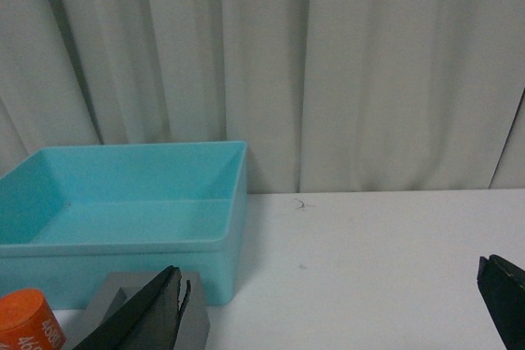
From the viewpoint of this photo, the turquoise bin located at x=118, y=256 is 14.5 in away.
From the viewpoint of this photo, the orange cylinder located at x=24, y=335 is 12.4 in away.
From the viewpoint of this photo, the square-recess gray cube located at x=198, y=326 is 13.9 in away.
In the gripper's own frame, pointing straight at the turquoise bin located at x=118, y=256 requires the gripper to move down.
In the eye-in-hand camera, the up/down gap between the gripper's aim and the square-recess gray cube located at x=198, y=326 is 8.8 in down.
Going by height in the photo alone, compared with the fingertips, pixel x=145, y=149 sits higher.
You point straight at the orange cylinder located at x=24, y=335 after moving 9.1 in to the left and 7.8 in down.
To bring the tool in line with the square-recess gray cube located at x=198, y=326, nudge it left.
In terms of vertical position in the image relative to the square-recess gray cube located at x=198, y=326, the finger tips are further up.
